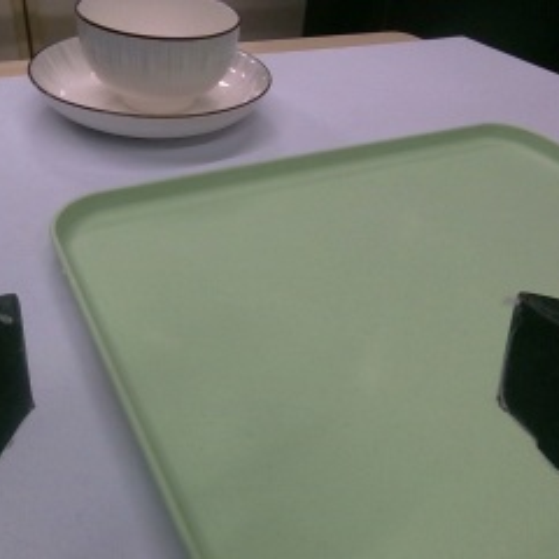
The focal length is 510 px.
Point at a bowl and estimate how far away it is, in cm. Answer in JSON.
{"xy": [159, 43], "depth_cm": 31.2}
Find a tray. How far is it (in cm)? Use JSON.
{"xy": [296, 285], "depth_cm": 25.1}
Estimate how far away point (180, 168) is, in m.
0.34
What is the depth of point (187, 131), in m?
0.34
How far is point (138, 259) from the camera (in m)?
0.26
